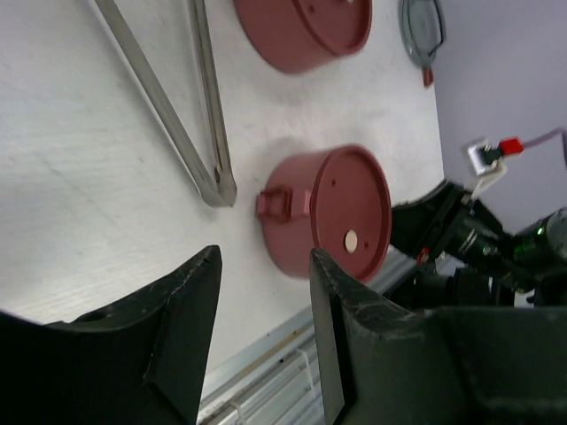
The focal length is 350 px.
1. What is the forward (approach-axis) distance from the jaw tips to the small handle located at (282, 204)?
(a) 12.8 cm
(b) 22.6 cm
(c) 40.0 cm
(a) 12.8 cm
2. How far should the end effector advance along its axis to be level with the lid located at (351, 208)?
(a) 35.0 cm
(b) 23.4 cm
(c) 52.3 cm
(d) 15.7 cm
(d) 15.7 cm
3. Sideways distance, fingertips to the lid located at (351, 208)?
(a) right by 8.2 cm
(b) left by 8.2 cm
(a) right by 8.2 cm
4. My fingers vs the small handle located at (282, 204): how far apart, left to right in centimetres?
right by 0.9 cm
